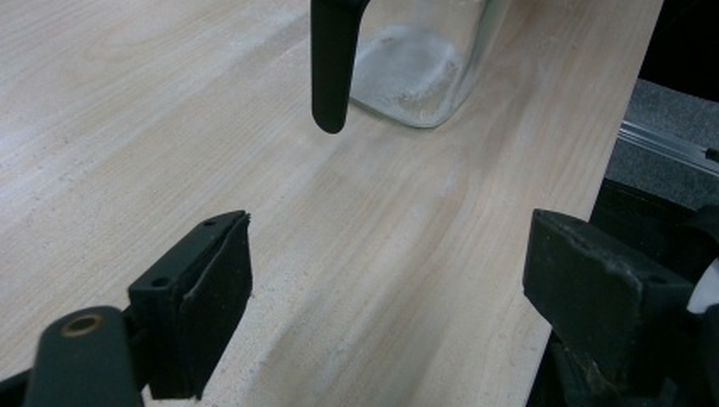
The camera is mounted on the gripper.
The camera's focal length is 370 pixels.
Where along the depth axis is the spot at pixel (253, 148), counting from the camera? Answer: 17.1 centimeters
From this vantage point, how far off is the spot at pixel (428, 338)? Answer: 12.9 centimeters
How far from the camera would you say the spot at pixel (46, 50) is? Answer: 20.0 centimeters
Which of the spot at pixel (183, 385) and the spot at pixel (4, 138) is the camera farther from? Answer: The spot at pixel (4, 138)
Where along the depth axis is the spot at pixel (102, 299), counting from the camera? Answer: 13.0 centimeters
